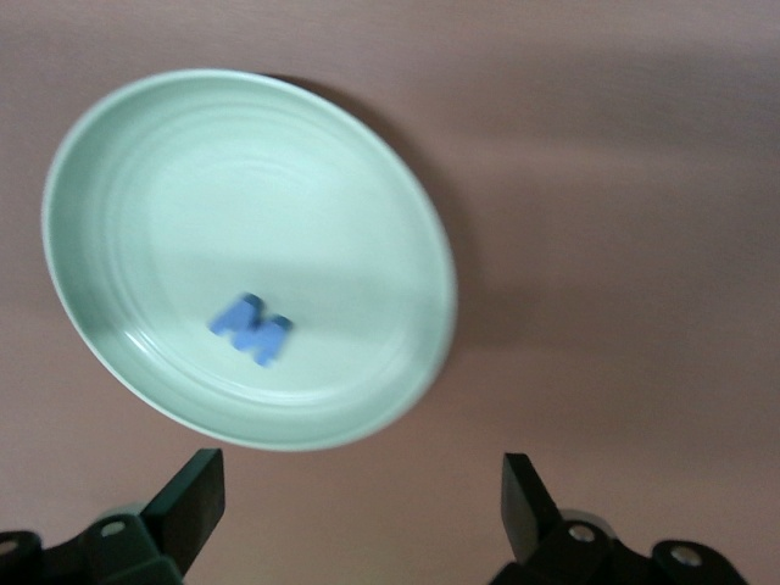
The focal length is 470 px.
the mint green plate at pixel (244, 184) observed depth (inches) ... 8.9
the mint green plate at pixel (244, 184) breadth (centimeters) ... 19.7
